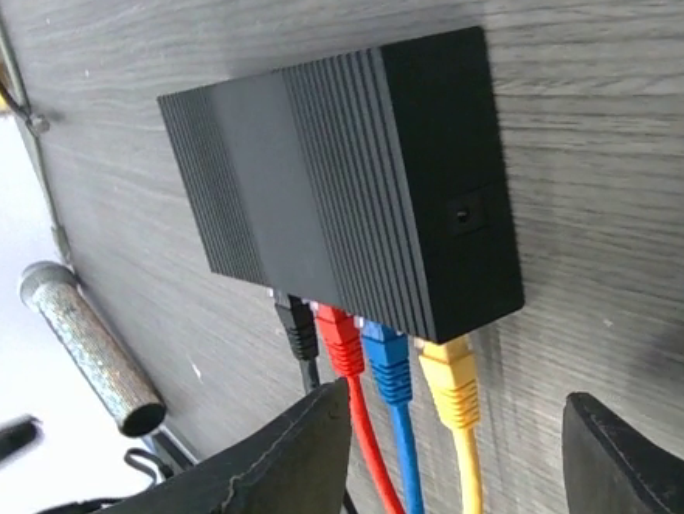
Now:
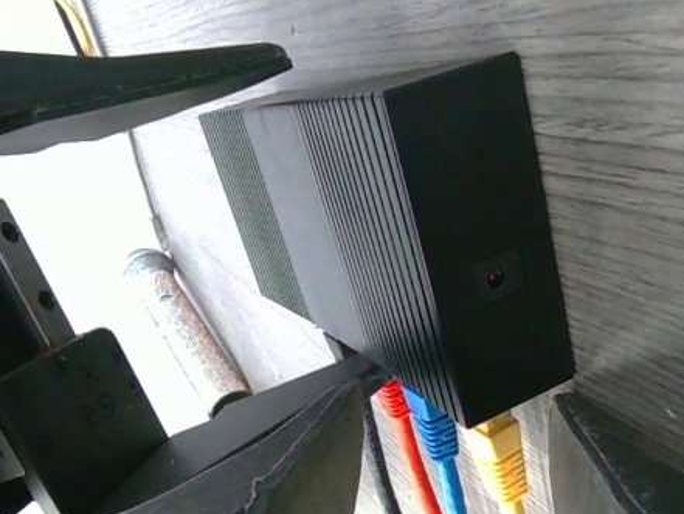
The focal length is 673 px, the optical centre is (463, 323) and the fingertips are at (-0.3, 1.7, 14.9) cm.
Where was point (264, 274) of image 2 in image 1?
[216, 246]
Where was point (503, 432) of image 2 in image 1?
[461, 361]
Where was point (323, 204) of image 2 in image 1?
[303, 158]
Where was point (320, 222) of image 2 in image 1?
[295, 179]
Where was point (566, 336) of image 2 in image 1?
[518, 271]
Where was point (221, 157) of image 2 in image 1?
[181, 135]
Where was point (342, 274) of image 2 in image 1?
[315, 223]
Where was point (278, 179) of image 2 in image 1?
[248, 146]
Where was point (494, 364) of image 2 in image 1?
[460, 290]
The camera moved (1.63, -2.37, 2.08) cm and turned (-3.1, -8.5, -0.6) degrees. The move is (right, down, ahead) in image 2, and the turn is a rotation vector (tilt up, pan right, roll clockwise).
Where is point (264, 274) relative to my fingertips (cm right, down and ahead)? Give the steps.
Match in image 1: (216, 246)
Lens distortion: small
Without the rotation = (216, 246) rotated by (3.1, 8.5, 0.6) degrees = (324, 211)
Shift in y = 211 - 274 = -63 px
Pixels from centre = 211 - 323 = -112 px
Depth = (focal length * move down - pixels from centre * move ahead) / shift = (673 * (-2.37) - (-112) * 2.08) / (-63) = (-1595.01 - (-232.96)) / (-63) = -1362.05 / (-63) = 21.6 cm
Right of the camera = (x - centre x) * depth / focal length = (264 - 463) * 21.6 / 673 = -6.4 cm
Down from the camera = (y - centre y) * depth / focal length = (274 - 323) * 21.6 / 673 = -1.6 cm
Offset = (right, down, depth) - fingertips = (-6.4, -1.6, 21.6) - (-0.3, 1.7, 14.9) = (-6.1, -3.3, 6.7) cm
Between the fingers? no
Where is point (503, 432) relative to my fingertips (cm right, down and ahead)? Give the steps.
Match in image 1: (461, 361)
Lens distortion: small
Without the rotation = (461, 361) rotated by (3.1, 8.5, 0.6) degrees = (561, 325)
Shift in y = 325 - 432 = -107 px
Pixels from centre = 325 - 323 = 2 px
Depth = (focal length * move down - pixels from centre * move ahead) / shift = (673 * (-2.37) - 2 * 2.08) / (-107) = (-1595.01 - 4.16) / (-107) = -1599.17 / (-107) = 14.9 cm
Right of the camera = (x - centre x) * depth / focal length = (503 - 463) * 14.9 / 673 = 0.9 cm
Down from the camera = (y - centre y) * depth / focal length = (432 - 323) * 14.9 / 673 = 2.4 cm
Offset = (right, down, depth) - fingertips = (0.9, 2.4, 14.9) - (-0.3, 1.7, 14.9) = (1.2, 0.7, 0.0) cm
Between the fingers? yes
